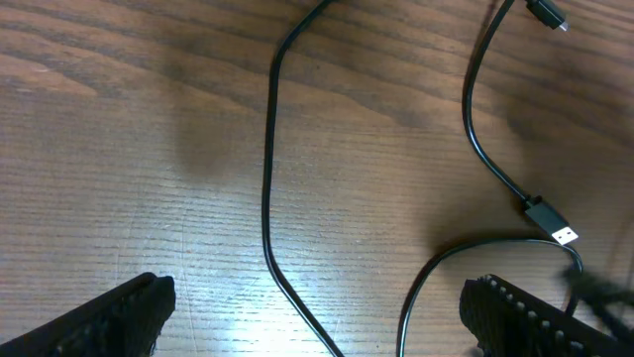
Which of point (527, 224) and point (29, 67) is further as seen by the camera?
point (527, 224)

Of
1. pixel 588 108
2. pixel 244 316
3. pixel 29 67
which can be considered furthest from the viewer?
pixel 588 108

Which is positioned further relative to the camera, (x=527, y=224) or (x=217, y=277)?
(x=527, y=224)

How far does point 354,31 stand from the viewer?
179 mm

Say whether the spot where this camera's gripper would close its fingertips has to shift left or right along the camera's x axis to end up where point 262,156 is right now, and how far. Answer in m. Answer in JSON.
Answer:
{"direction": "left", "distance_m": 0.031}

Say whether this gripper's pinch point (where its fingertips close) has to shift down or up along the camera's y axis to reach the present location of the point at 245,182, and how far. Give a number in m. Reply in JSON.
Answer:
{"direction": "up", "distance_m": 0.032}

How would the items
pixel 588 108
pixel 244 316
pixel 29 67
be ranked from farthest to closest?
pixel 588 108 > pixel 244 316 > pixel 29 67

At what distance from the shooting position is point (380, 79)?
187 mm

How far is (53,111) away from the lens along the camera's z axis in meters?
0.157

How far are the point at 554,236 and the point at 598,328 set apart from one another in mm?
102

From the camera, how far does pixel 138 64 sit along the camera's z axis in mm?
161

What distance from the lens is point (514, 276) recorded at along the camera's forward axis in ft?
0.747

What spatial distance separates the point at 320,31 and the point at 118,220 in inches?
5.88

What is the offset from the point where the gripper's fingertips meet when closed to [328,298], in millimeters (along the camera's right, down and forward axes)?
(6, 41, 106)

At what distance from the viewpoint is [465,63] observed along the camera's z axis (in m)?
0.195

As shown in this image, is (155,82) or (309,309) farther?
(309,309)

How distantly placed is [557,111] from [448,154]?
0.084 metres

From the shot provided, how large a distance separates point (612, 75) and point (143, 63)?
29.5 centimetres

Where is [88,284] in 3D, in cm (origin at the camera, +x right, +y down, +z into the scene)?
(-12.5, 5.7, 17.2)

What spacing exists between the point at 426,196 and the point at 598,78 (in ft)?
0.477

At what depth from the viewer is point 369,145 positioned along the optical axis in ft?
0.627

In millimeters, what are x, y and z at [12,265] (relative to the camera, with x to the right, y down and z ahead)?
(-158, 44, 163)

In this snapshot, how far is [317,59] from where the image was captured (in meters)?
0.178

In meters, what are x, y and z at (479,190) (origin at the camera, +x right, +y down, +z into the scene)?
(0.106, 0.008, 0.211)

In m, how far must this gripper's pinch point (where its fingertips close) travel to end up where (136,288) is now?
0.048

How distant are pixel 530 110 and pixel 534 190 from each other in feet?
0.180

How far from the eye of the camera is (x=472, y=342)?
229 millimetres
